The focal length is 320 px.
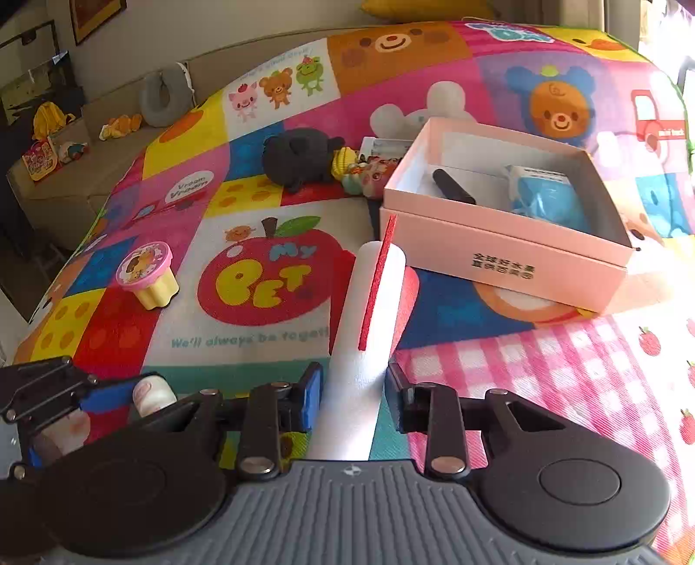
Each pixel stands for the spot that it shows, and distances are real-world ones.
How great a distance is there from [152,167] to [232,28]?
3.531ft

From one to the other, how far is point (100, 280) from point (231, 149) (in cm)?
28.7

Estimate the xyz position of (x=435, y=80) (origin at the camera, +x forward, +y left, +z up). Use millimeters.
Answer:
(348, -110, 277)

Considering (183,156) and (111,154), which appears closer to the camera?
(183,156)

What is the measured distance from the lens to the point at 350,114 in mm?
408

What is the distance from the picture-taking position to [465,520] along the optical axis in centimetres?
4.2

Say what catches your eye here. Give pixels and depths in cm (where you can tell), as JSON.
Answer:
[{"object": "bright cartoon-patterned play mat", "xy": [269, 278], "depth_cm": 27.0}, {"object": "grey neck pillow", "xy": [162, 95], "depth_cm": 107.5}, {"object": "beige sofa", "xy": [78, 191]}]

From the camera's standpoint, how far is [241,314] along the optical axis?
0.245 metres

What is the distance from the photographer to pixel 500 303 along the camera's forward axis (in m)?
0.231

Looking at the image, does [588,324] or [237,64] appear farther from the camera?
[237,64]

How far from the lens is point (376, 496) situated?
5.0 cm

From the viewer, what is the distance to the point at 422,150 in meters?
0.329

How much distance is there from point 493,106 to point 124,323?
48.1 centimetres

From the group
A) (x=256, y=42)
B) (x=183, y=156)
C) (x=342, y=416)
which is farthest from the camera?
(x=256, y=42)

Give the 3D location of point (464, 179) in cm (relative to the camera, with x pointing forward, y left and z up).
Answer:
(35.8, -13.7, 13.6)

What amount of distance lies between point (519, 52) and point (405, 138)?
212mm

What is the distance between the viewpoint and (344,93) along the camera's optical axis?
400 mm

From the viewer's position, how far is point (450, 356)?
0.205 meters
